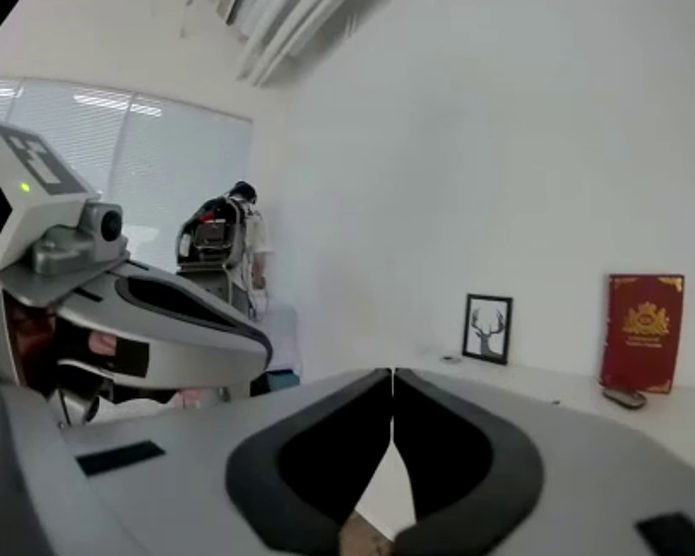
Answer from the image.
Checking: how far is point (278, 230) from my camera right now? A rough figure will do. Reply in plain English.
It's roughly 2.3 m from the lens.
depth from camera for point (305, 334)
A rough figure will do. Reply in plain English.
Roughly 1.8 m.
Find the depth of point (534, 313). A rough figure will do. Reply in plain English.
Point (534, 313) sits about 0.6 m away.
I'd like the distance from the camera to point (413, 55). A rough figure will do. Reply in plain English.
Its depth is about 0.9 m.
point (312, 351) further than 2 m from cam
no
